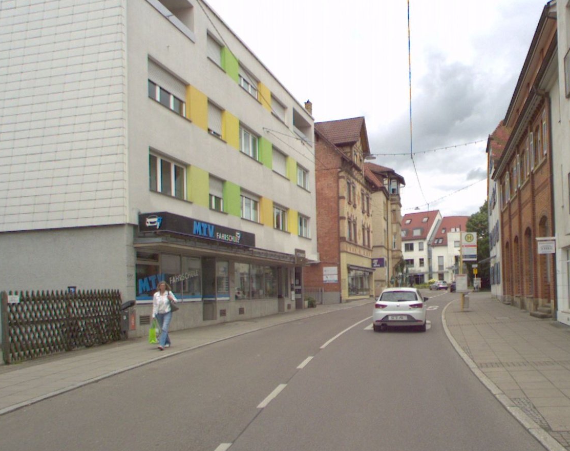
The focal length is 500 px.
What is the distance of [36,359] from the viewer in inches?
477

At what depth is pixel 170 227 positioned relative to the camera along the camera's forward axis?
53.3ft

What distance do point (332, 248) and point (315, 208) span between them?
7547mm

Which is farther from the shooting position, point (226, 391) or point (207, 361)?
point (207, 361)

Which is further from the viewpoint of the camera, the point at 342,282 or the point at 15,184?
the point at 342,282

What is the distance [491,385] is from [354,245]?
116 feet

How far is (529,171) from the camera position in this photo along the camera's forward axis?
797 inches

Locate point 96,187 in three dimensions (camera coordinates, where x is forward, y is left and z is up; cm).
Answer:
(1646, 557, 106)

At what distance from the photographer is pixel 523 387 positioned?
658 cm

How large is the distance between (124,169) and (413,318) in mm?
9727

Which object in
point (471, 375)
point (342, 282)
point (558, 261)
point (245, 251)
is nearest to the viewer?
point (471, 375)

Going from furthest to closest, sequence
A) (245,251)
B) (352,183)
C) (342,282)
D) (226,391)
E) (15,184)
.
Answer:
1. (352,183)
2. (342,282)
3. (245,251)
4. (15,184)
5. (226,391)

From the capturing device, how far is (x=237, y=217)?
74.9 ft

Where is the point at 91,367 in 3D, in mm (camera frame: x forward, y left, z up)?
(10458, 3791, -2839)

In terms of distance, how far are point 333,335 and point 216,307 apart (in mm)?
7307

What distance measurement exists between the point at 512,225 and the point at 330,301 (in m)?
17.4

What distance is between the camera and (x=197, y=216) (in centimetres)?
1975

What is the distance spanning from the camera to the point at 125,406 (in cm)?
692

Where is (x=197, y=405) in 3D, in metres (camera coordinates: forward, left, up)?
(6.60, 1.12, -2.35)

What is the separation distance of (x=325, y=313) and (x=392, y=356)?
16.4 metres

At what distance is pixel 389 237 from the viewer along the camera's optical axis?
58.9 metres

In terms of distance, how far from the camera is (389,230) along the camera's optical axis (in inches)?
2321

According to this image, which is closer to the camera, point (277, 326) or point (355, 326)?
point (355, 326)
